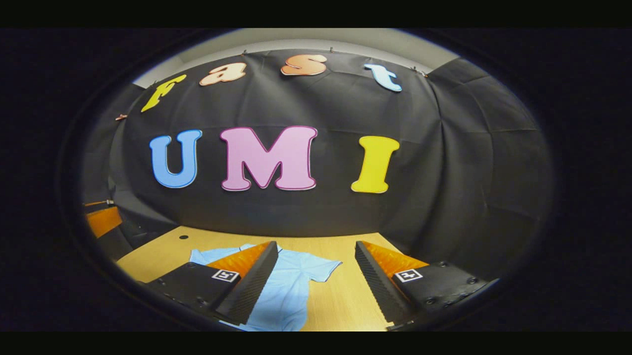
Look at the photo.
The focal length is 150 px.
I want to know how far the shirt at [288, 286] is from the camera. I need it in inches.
approximately 12.9 inches

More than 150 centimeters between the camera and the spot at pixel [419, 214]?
no

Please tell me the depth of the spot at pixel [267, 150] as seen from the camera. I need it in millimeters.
approximately 536 millimeters

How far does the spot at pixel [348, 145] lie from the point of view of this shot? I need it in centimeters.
approximately 56.9 centimeters

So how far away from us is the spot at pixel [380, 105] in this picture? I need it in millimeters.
approximately 528 millimeters

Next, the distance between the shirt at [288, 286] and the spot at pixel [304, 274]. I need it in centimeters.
approximately 8.3 centimeters

